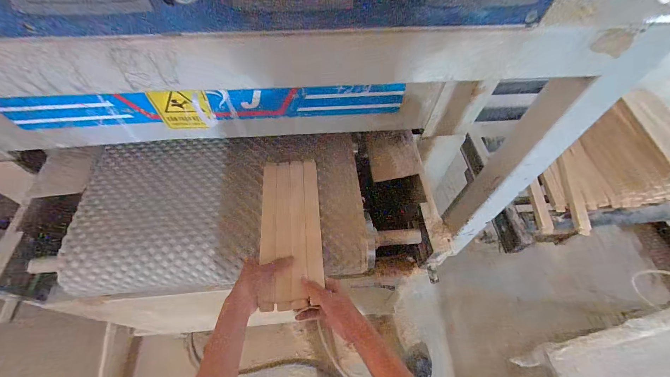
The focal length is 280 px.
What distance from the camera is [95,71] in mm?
224

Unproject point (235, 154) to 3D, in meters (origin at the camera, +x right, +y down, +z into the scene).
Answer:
(-0.251, -0.087, 0.710)

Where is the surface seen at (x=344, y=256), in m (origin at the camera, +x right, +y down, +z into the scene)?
(0.019, 0.145, 0.602)

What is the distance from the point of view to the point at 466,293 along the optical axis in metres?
1.34

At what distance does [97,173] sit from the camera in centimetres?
67.3

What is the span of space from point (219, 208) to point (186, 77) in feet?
1.41

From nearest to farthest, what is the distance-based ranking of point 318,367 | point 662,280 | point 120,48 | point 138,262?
point 120,48 → point 138,262 → point 318,367 → point 662,280

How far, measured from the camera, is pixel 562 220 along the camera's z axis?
33.12 inches

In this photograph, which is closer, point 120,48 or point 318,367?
point 120,48

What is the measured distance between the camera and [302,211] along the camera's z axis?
60.2 centimetres

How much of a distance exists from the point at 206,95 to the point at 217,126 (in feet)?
0.28

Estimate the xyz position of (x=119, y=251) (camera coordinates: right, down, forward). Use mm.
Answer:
(-447, 130, 587)

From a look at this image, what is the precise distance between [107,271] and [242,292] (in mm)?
320

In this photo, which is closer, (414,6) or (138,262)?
(414,6)

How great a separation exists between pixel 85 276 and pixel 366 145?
69.2 cm

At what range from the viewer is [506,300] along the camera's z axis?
1.31m

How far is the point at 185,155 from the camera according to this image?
0.72m

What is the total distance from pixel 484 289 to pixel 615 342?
750mm

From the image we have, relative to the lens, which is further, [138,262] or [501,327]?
[501,327]

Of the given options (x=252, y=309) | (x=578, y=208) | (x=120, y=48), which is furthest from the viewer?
(x=578, y=208)

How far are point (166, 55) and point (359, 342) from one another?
4.416 feet

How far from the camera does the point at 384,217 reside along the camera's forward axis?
722 mm

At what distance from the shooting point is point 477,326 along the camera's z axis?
1.30 metres
